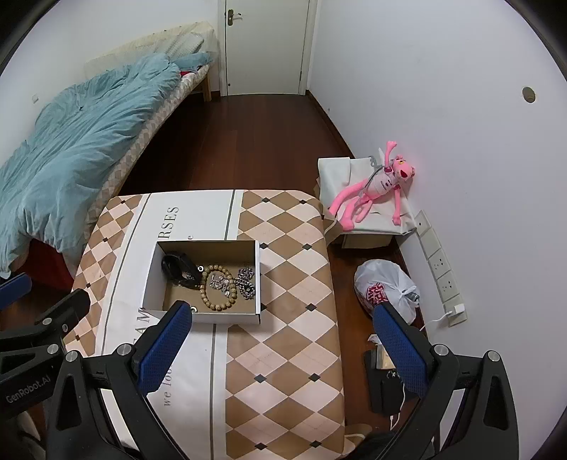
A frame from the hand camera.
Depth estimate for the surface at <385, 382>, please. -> Roughly 61.7 cm
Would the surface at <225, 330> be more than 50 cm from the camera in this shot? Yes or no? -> No
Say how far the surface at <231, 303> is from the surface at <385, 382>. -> Roughly 68.3 cm
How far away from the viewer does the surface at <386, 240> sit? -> Roughly 86.9 cm
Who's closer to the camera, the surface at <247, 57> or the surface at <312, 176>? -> The surface at <312, 176>
